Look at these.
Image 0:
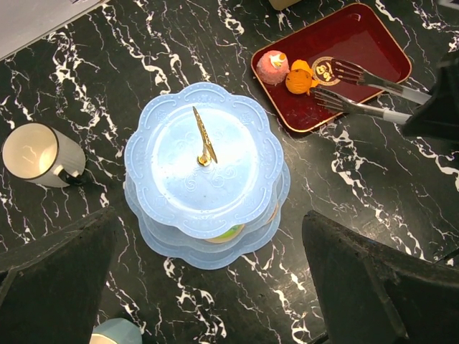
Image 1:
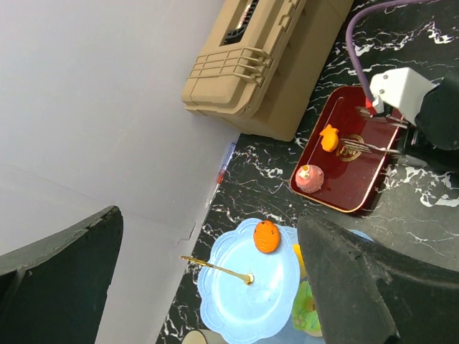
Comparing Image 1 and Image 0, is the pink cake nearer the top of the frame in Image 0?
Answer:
yes
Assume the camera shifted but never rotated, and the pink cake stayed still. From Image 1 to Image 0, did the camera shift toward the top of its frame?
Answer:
no
